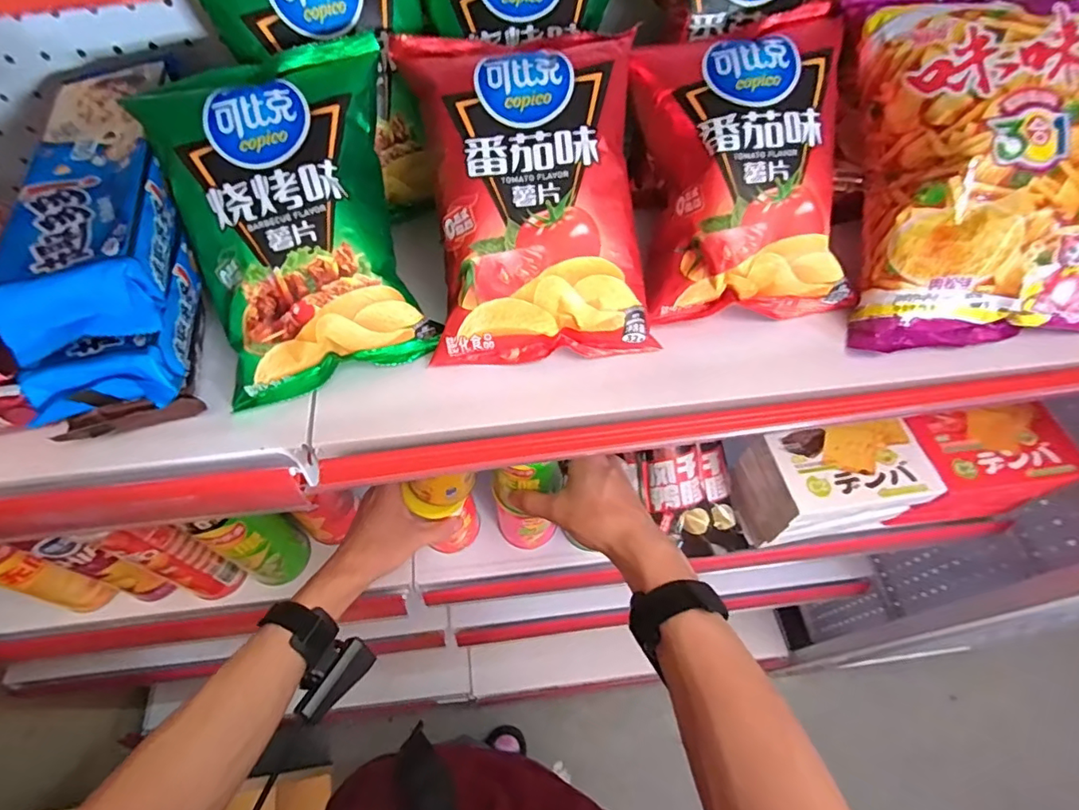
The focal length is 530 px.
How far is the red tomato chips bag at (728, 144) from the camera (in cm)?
32.6
